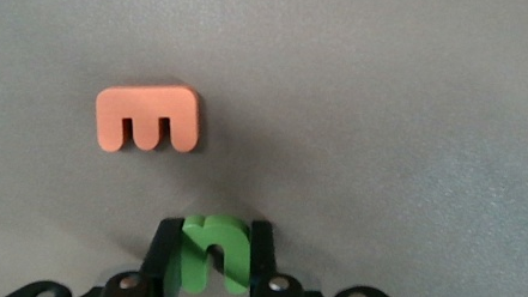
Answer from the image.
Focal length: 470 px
Input: I'd like the real length of the orange letter seen at (x=147, y=119), please. (Unit: metres) Reply in plain English.
Output: About 0.033 metres, I think.
Input: width of the orange letter seen at (x=147, y=119) in metres? Reply in plain English.
Output: Around 0.020 metres, I'd say.
Input: How far away does the small green letter seen at (x=218, y=249) sit from the point where this was shot in metres? Reply in plain English.
Output: I'd say 0.157 metres.
Input: Estimate how far the small green letter seen at (x=218, y=249) lies from the orange letter seen at (x=147, y=119) in the physical scene. (Unit: metres) Reply in plain English.
Output: approx 0.051 metres
Input: What's the distance to the orange letter seen at (x=147, y=119) from the camera position in metres? Reply in plain English.
Output: Estimated at 0.146 metres.
